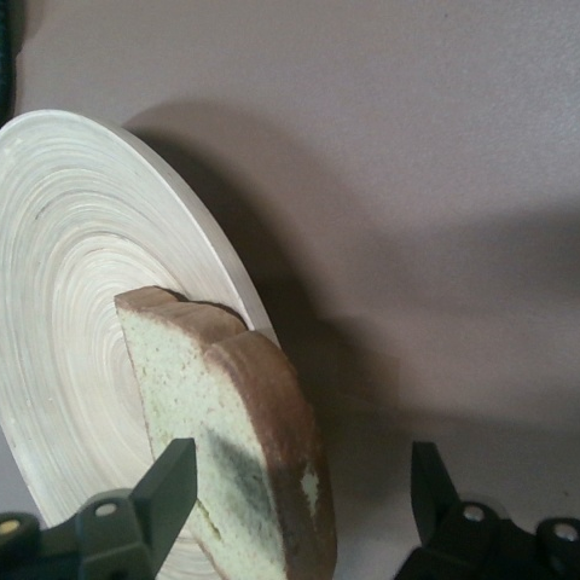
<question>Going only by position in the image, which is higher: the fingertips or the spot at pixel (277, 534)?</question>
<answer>The fingertips.</answer>
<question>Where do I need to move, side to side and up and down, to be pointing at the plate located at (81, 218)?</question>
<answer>12.5 centimetres left, then 8.9 centimetres up.</answer>
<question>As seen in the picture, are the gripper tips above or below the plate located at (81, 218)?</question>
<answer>Below.</answer>
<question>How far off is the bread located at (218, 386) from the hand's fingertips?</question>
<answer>4.4 centimetres.</answer>
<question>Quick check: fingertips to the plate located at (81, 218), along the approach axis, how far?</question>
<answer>9.7 centimetres.</answer>
